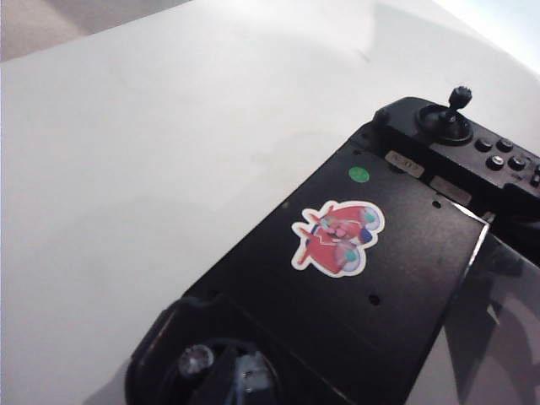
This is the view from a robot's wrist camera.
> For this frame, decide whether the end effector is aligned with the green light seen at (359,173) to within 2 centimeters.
no
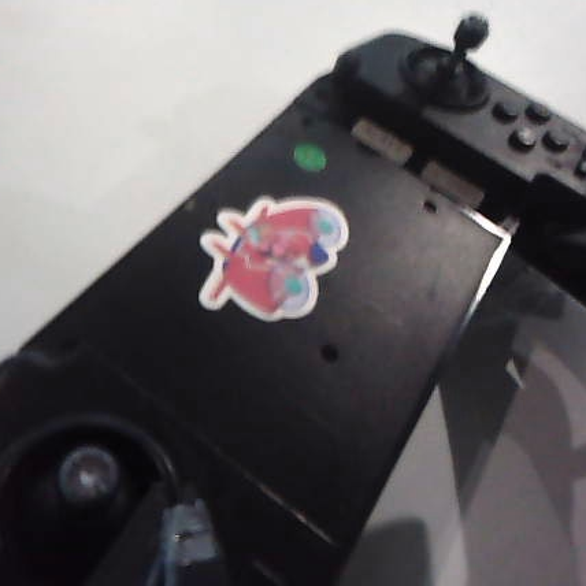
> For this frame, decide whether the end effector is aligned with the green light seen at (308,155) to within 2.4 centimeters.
no
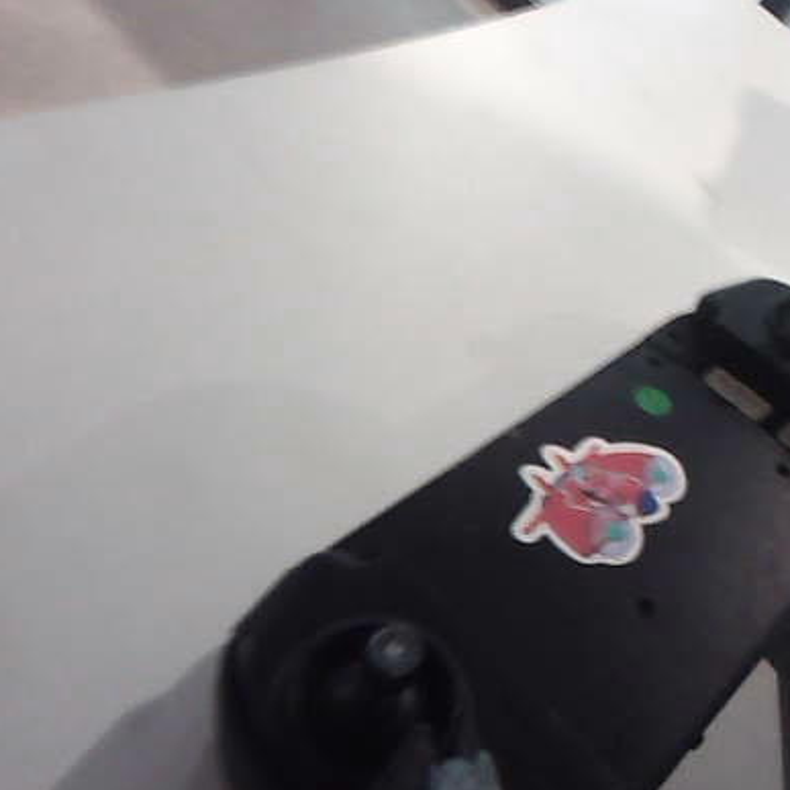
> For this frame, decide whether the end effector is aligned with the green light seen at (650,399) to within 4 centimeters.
no
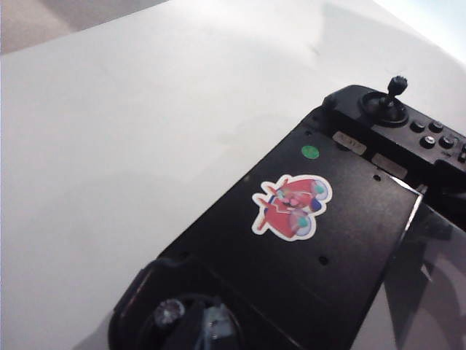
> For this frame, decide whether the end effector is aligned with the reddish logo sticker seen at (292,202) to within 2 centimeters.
no
